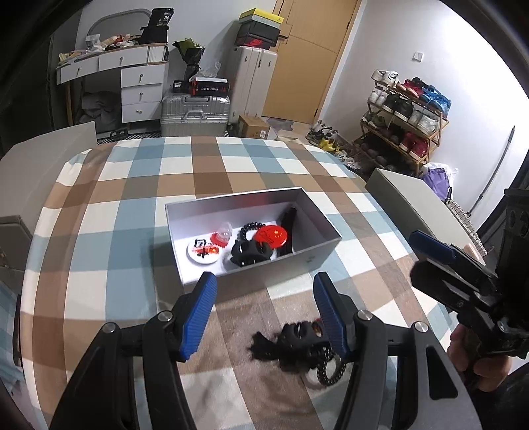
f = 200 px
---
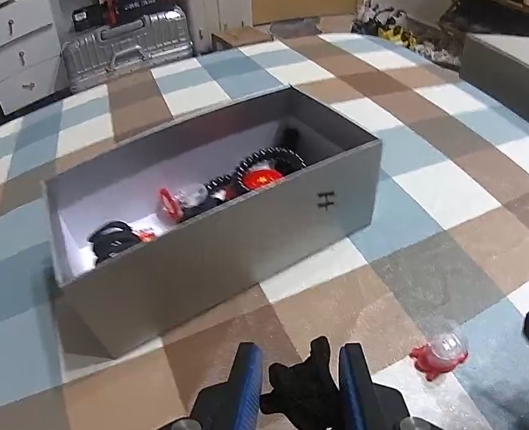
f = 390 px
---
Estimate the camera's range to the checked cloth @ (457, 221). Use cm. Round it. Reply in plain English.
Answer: The depth of the checked cloth @ (457, 221) is 25 cm.
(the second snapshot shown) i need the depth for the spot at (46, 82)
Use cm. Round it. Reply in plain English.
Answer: The distance from the camera to the spot at (46, 82) is 141 cm.
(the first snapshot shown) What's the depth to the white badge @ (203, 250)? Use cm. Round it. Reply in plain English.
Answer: The camera is separated from the white badge @ (203, 250) by 24 cm.
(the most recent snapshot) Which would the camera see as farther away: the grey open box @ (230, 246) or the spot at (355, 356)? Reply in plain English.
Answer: Between the spot at (355, 356) and the grey open box @ (230, 246), the one that lies farther from the camera is the grey open box @ (230, 246).
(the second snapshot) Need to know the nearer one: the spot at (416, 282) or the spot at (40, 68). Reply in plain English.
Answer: In the comparison between the spot at (416, 282) and the spot at (40, 68), the closer to the camera is the spot at (416, 282).
